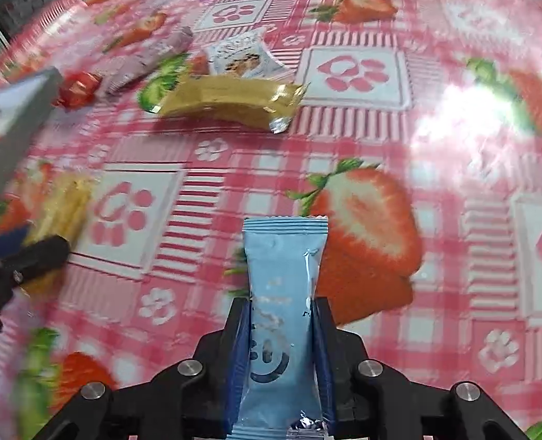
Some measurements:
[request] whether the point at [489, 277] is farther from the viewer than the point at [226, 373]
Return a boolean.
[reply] True
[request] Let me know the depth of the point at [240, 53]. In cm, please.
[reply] 19.4
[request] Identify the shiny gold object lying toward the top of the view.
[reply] It is a wrapped packet that looks like a snack bar.
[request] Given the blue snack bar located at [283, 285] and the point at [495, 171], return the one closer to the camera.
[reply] blue snack bar located at [283, 285]
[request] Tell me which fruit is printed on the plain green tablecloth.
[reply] The tablecloth is not plain green but red and white with a pattern, and the fruit printed on it is strawberries.
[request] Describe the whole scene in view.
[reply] Several wrapped bars or packets lie on a shiny red and white tablecloth printed with strawberries, flowers and checks. Black gripper fingers reach in from the bottom edge around a light blue packet, while gold, pink and red wrappers lie further back. Another dark gripper-like part and a yellowish packet are at the left edge.
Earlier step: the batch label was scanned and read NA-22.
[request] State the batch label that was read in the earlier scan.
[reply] The batch label read NA-22.
